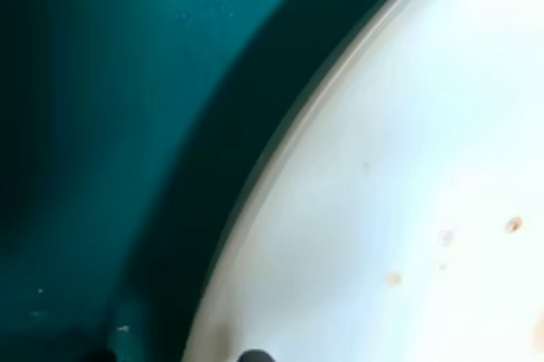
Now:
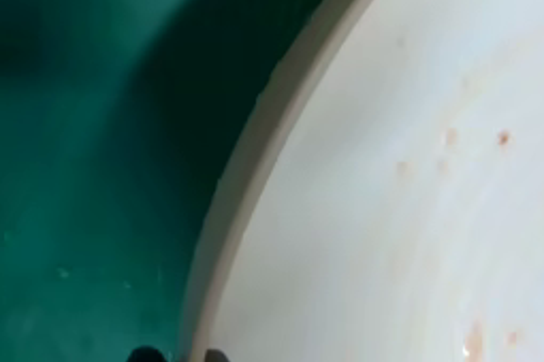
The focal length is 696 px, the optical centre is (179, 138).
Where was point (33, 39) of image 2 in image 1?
out of view
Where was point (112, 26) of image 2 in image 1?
out of view
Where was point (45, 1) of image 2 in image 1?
out of view
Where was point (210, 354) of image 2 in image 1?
on the gripper
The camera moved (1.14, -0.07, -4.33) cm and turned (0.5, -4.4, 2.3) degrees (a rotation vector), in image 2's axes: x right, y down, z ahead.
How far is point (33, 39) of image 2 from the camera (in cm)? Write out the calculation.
In image 1: out of view, so can't triangulate
Depth ≈ 13.2 cm
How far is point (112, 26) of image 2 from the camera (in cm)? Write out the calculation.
In image 1: out of view, so can't triangulate
Depth ≈ 13.3 cm
